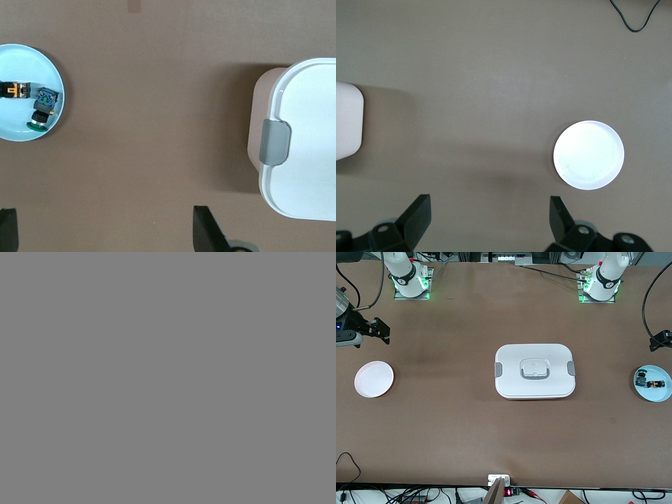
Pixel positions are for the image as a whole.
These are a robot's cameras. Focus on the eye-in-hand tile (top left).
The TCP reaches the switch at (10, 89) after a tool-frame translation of 19.7 cm to the left, 4.9 cm up and 37.1 cm forward.
